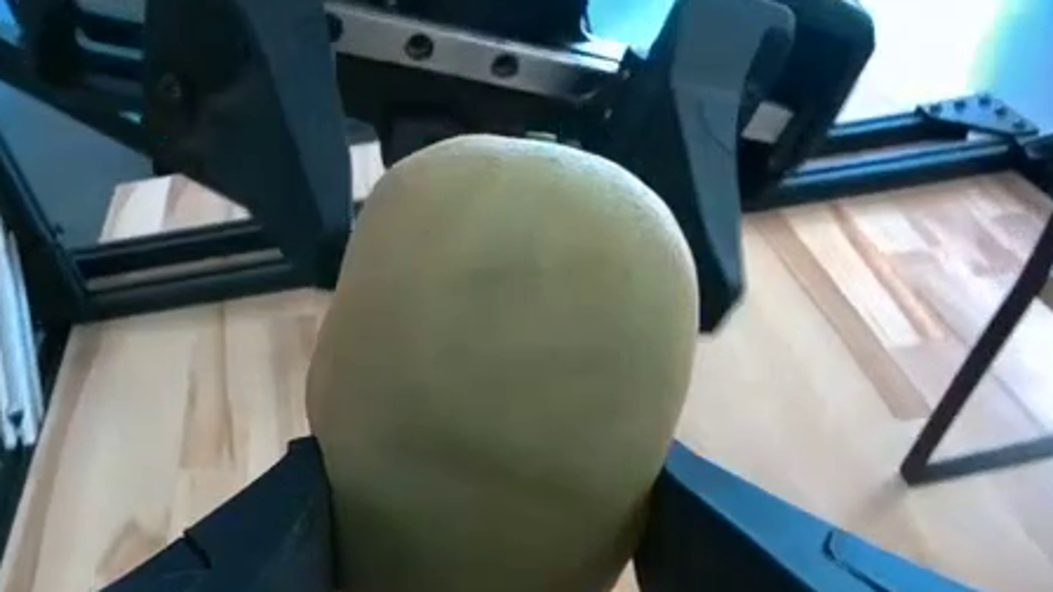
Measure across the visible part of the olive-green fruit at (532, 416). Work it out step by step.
Physical span ~ 4.4 cm
Opposite edges: (317, 346), (661, 459)
Apparent span = sqrt((661 - 317)**2 + (459 - 346)**2) = 362 px
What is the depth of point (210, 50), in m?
0.146
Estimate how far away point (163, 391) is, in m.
0.513
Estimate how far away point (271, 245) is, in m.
0.588
